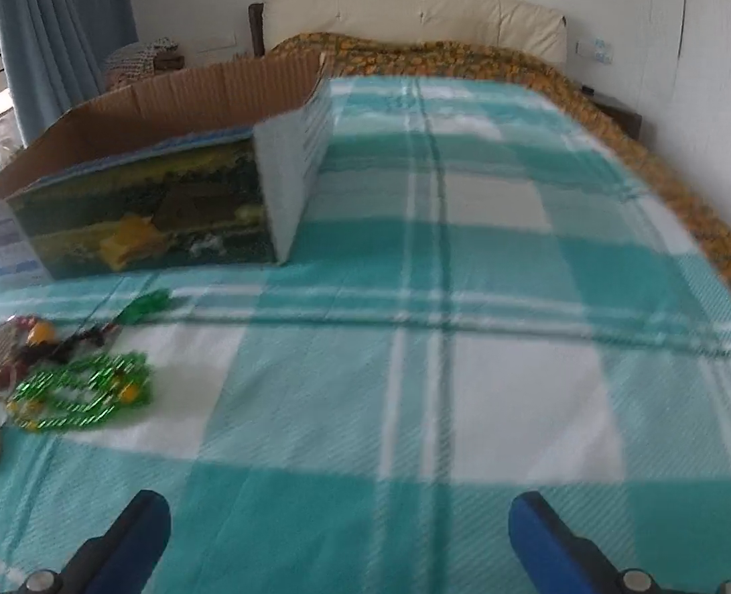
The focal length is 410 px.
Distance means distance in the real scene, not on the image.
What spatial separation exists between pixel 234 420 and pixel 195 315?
7.5 centimetres

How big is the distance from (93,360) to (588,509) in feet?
0.804

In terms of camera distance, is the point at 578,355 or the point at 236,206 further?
the point at 236,206

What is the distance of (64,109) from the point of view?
1343 mm

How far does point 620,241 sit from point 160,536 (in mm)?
314

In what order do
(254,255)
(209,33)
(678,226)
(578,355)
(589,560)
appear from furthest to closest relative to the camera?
(209,33) → (678,226) → (254,255) → (578,355) → (589,560)

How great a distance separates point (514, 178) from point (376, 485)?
0.278 m

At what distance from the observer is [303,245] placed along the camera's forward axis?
25.2 cm

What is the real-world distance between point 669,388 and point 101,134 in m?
0.528

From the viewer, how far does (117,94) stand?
0.331 m

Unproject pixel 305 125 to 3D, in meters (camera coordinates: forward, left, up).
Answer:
(0.223, 0.032, 0.101)

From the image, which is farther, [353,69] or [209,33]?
[209,33]

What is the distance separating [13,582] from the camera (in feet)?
0.304

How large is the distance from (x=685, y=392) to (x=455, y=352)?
128 millimetres

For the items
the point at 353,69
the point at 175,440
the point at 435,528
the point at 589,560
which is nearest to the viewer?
the point at 589,560

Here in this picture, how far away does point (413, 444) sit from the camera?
150 mm

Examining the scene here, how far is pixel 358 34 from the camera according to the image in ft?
6.273

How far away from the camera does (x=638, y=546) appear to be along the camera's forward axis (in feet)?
0.357

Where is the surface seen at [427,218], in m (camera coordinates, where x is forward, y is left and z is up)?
(0.272, -0.041, 0.053)

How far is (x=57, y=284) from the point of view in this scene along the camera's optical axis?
246 mm

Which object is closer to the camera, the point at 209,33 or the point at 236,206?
the point at 236,206

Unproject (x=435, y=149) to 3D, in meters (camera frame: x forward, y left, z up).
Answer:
(0.365, -0.065, 0.139)

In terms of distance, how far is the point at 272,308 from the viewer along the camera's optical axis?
210 mm
